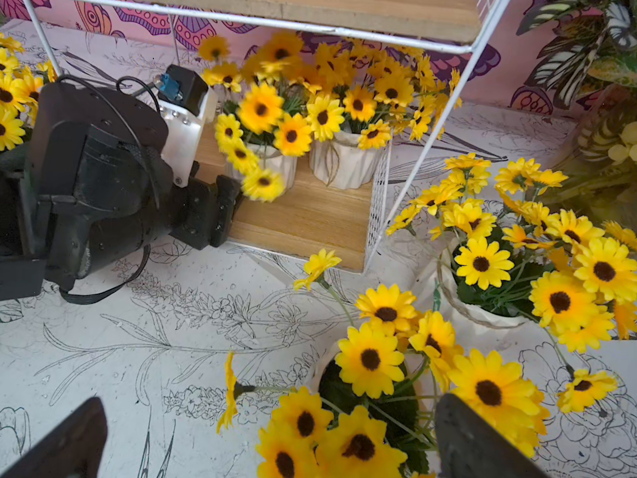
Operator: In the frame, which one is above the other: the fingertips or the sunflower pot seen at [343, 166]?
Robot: The sunflower pot seen at [343, 166] appears above the fingertips in the frame.
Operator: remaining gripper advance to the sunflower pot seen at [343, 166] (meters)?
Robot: Measured along the approach axis, the fingertips are short of the sunflower pot seen at [343, 166] by 0.33 meters.
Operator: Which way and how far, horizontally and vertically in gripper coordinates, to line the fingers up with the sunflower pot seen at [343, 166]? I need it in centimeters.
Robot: Aligning the claw with the sunflower pot seen at [343, 166] in gripper coordinates takes 9 centimeters to the right and 3 centimeters down.
